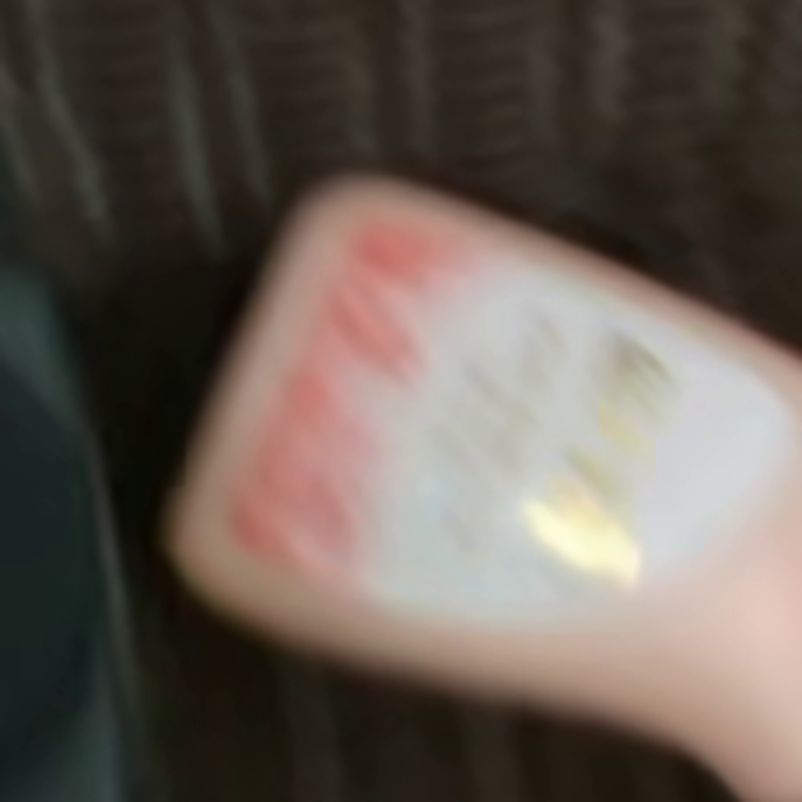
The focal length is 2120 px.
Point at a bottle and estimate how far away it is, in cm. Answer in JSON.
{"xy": [499, 471], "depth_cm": 20.9}
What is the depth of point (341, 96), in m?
0.23
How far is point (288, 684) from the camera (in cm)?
26.1
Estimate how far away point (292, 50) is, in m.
0.23
